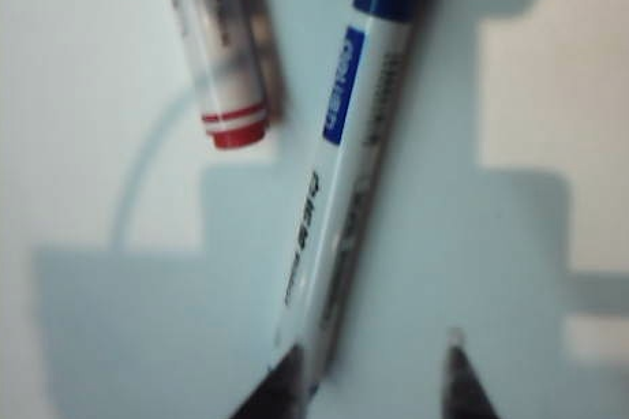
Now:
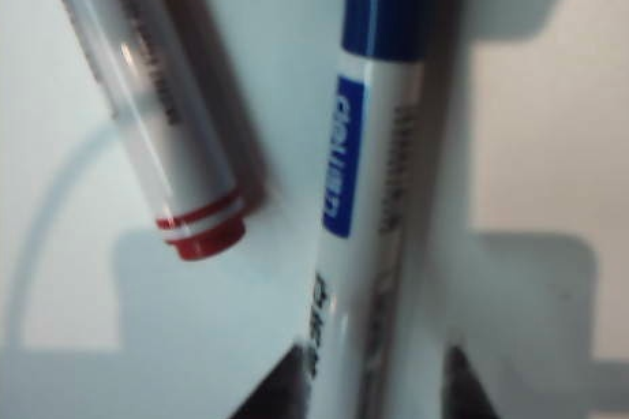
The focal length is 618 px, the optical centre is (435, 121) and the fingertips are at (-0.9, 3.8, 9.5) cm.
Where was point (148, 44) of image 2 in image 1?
out of view
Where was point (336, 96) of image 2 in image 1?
[344, 41]
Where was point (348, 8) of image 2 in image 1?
out of view
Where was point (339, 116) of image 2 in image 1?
[344, 55]
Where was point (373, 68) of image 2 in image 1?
[372, 23]
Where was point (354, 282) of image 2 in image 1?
[339, 181]
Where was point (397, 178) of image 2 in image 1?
[380, 106]
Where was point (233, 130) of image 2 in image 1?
[265, 59]
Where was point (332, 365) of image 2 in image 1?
[317, 241]
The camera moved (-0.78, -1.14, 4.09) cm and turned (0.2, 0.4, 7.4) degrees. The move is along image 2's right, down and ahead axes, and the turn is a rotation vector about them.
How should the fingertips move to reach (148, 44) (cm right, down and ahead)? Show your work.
Match in image 1: out of view, so can't triangulate
Depth by eye ≈ 10.6 cm
Right of the camera = (x - centre x) × depth / focal length = (148 - 435) × 10.6 / 618 = -4.9 cm
Down from the camera = (y - centre y) × depth / focal length = (44 - 121) × 10.6 / 618 = -1.3 cm
Offset = (right, down, depth) - fingertips = (-4.9, -1.3, 10.6) - (-0.9, 3.8, 9.5) = (-4.0, -5.1, 1.1) cm
Between the fingers? no
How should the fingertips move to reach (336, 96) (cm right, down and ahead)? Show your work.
Match in image 1: (344, 41)
Lens distortion: small
With the camera's turn undone = (344, 41) rotated by (-0.2, -0.4, -7.4) degrees = (330, 56)
Shift in y = 56 - 96 = -40 px
Pixels from centre = 56 - 121 = -65 px
Depth = (focal length × move down - pixels from centre × move ahead) / shift = (618 × (-1.14) - (-65) × 4.09) / (-40) = (-704.52 - (-265.85)) / (-40) = -438.67 / (-40) = 11.0 cm
Right of the camera = (x - centre x) × depth / focal length = (336 - 435) × 11.0 / 618 = -1.8 cm
Down from the camera = (y - centre y) × depth / focal length = (96 - 121) × 11.0 / 618 = -0.4 cm
Offset = (right, down, depth) - fingertips = (-1.8, -0.4, 11.0) - (-0.9, 3.8, 9.5) = (-0.9, -4.2, 1.5) cm
Between the fingers? no
